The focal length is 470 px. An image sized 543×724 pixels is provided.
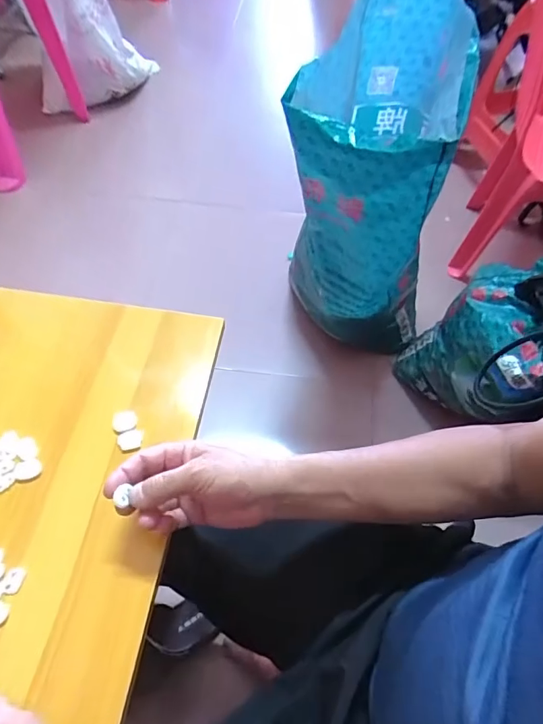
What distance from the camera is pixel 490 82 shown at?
1360 millimetres

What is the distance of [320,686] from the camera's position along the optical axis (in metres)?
0.418

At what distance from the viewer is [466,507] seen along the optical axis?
0.403m

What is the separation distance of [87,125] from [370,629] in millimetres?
1794

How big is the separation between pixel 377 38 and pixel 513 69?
1.242 metres

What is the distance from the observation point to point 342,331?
1.115m

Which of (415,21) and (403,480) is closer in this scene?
(403,480)

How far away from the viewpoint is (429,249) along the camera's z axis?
163.6 centimetres

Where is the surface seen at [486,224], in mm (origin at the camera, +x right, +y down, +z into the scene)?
(537, -338, 1187)

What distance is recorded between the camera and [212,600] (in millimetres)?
557

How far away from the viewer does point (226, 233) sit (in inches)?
63.17

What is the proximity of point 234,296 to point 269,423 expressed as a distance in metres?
0.740

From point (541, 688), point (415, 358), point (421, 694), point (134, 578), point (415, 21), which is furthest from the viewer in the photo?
point (415, 358)

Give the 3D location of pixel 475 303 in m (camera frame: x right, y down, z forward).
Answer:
(0.392, -0.108, 0.896)

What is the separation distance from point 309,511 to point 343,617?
0.133m

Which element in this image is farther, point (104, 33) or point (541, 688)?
point (104, 33)

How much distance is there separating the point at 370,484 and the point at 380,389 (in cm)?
81.5

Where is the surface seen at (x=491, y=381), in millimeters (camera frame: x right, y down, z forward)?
(408, 38, 854)

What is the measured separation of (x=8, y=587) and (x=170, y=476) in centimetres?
17.5

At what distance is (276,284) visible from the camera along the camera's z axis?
1727mm

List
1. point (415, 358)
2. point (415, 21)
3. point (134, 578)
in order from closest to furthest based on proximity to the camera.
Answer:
point (134, 578)
point (415, 21)
point (415, 358)

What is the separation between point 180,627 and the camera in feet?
2.562

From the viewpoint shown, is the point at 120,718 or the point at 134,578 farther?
the point at 134,578
